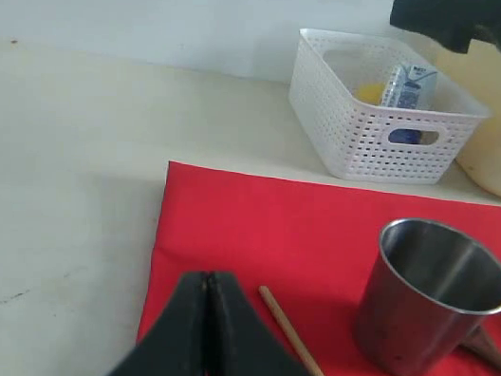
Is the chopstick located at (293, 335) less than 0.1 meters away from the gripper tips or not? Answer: Nope
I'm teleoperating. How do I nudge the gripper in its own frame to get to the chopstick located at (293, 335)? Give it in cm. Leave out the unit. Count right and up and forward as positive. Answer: [5.7, -13.4, 15.6]
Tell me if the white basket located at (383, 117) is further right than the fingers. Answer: Yep
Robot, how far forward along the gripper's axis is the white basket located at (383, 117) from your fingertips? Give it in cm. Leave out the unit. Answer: 33.3
